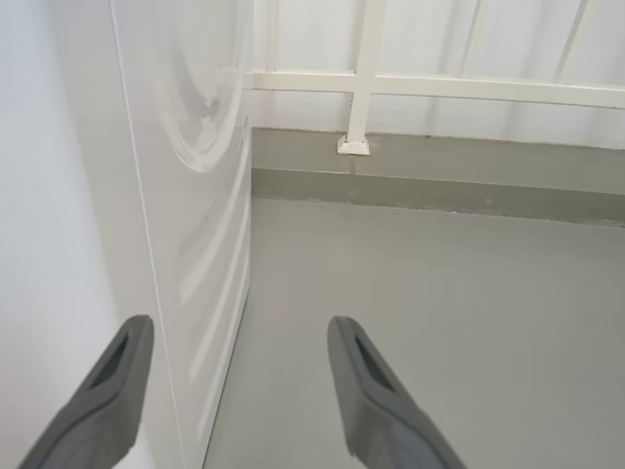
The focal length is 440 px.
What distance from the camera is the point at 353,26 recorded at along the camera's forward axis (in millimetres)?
1118

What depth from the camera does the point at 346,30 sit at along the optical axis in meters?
1.122

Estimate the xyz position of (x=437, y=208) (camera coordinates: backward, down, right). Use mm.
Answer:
(-1080, -52, 274)

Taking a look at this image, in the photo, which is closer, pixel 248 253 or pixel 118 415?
pixel 118 415

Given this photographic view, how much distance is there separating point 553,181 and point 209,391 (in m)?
0.918

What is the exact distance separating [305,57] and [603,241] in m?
0.772

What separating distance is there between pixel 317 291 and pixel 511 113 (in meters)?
0.758

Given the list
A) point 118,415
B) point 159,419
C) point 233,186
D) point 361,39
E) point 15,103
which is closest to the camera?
point 118,415

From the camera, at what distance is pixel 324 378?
2.050ft

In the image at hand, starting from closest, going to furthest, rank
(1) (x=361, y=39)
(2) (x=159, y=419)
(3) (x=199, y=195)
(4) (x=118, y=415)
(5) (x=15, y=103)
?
(4) (x=118, y=415), (5) (x=15, y=103), (2) (x=159, y=419), (3) (x=199, y=195), (1) (x=361, y=39)

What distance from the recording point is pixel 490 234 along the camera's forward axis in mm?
1018

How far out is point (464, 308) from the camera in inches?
31.56

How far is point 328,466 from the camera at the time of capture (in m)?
0.505

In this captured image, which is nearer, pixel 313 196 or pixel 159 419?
pixel 159 419

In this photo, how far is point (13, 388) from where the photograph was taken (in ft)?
0.799

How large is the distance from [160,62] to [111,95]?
0.219 ft

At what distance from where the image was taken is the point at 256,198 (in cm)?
107.5

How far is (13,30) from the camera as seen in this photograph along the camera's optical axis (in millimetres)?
141

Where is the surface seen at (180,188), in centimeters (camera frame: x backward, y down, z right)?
(-30.1, -3.3, -9.2)

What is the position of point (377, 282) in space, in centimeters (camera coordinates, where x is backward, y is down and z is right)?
(-84.5, 9.1, 11.6)

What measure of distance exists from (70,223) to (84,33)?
0.246 feet

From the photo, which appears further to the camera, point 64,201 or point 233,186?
point 233,186
